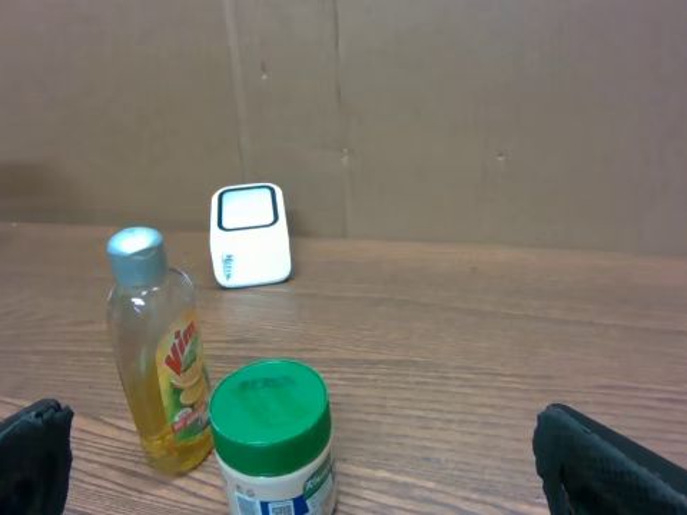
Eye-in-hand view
Find how much deeper the spot at pixel <309, 183> is than the spot at pixel <654, 381> in this image. Use centimeters. Leave out the unit.
Answer: 27.0
The spot at pixel <315, 226>: less than 89 cm from camera?
Answer: yep
Estimate the camera's range to the spot at pixel <493, 132>. Use centimeters. Leave out the unit.
Answer: 55.3
Between the spot at pixel <445, 185> and the spot at pixel <580, 488>, which is at greater depth?
Answer: spot at pixel <445, 185>
Compute the depth of the spot at pixel <666, 190> in camera coordinates. Use centimeters. Leave out the unit.
Answer: 53.6
